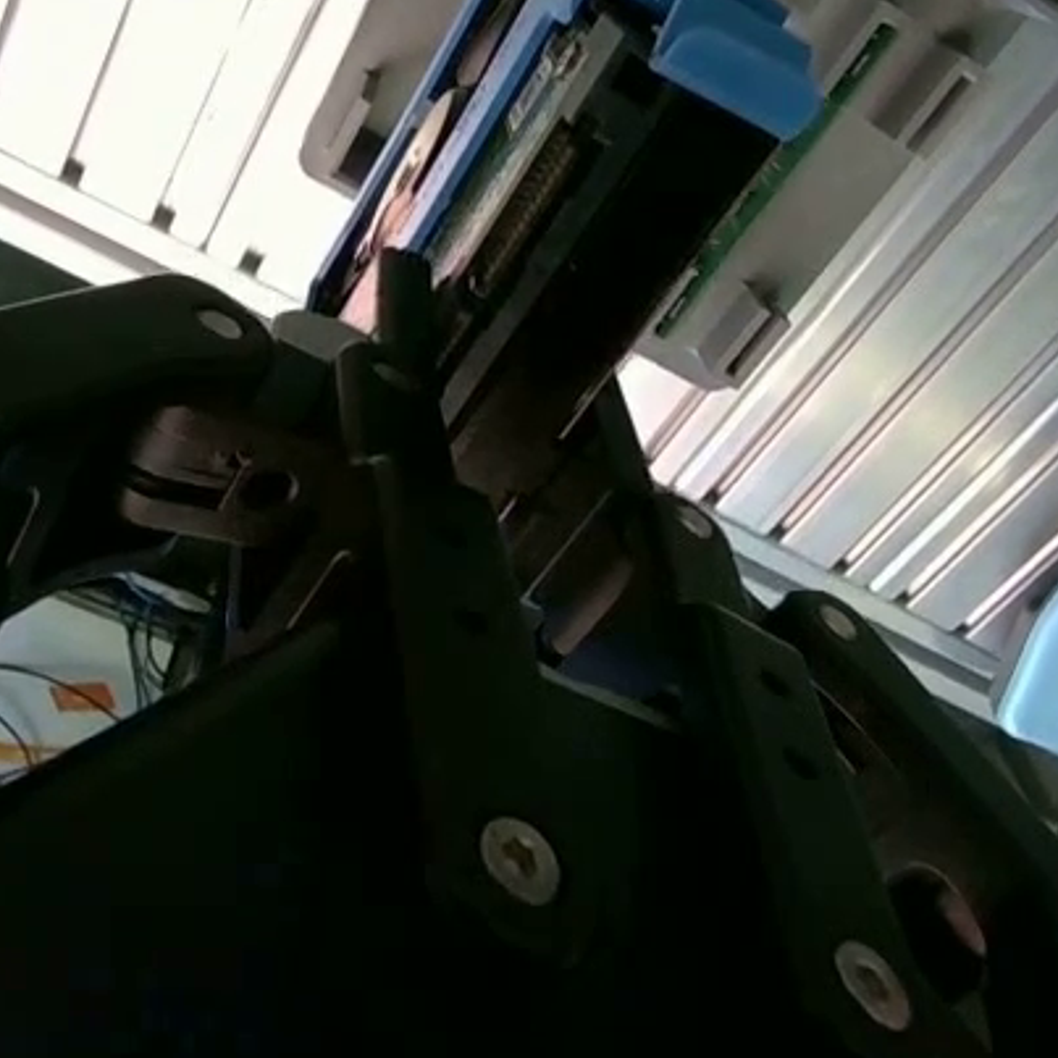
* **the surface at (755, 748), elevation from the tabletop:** 35 cm.
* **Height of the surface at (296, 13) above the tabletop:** 0 cm.
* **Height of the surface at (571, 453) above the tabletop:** 29 cm.
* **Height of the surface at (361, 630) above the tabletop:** 34 cm.
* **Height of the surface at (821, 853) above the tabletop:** 36 cm.
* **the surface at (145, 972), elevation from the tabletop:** 38 cm.
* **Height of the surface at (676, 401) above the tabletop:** 0 cm.
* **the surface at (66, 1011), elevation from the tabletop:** 38 cm.
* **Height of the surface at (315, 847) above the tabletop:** 36 cm.
